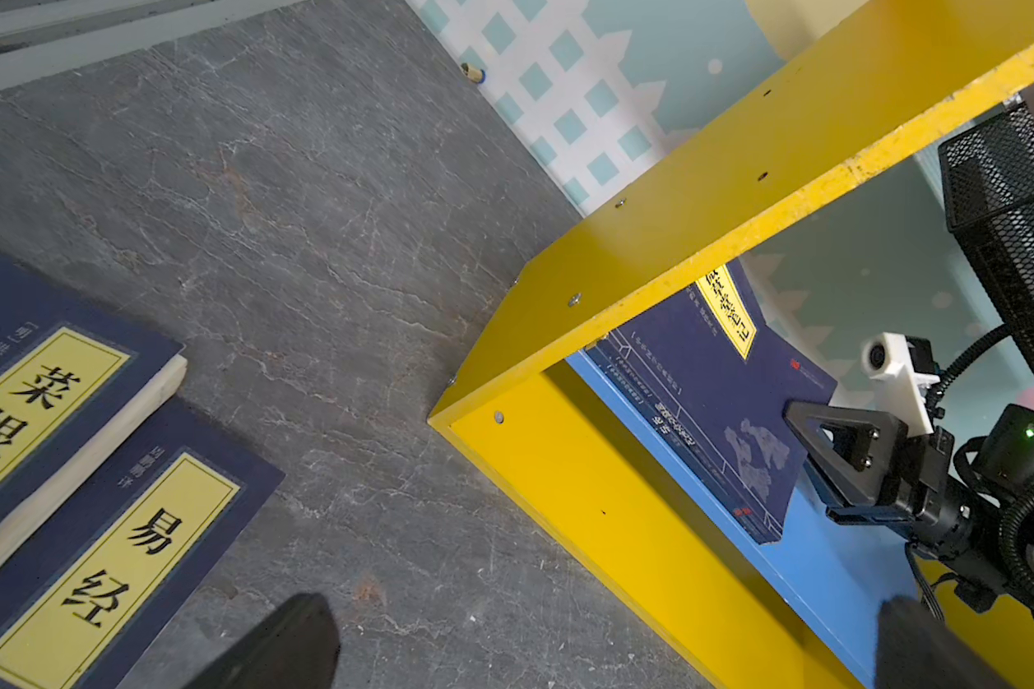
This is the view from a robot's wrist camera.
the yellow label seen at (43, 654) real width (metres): 0.031
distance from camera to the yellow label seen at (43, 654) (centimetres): 21.3
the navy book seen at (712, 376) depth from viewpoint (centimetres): 36.5
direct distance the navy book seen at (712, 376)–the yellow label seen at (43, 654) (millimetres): 338
